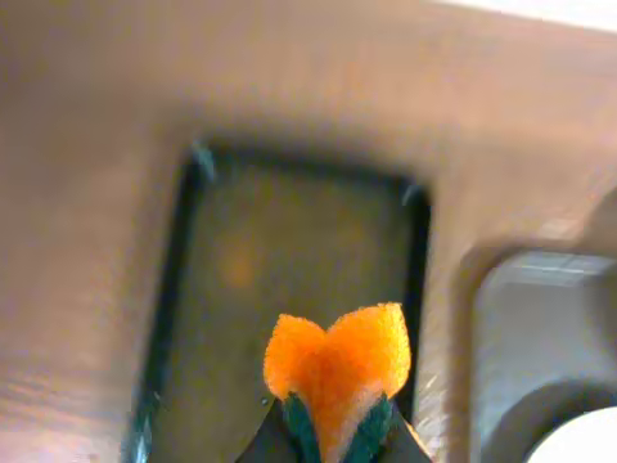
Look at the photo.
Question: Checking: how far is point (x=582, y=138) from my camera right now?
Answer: Measured from the camera, point (x=582, y=138) is 319 millimeters away.

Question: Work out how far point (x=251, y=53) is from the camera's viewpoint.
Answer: Point (x=251, y=53) has a depth from the camera of 320 millimeters.

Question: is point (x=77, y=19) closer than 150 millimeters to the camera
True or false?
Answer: False.

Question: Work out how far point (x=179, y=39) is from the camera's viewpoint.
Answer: Seen from the camera, point (x=179, y=39) lies at a depth of 321 millimeters.

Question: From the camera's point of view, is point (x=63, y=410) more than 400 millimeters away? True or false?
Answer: False.

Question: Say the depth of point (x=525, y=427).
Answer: Point (x=525, y=427) appears at a camera distance of 294 millimeters.

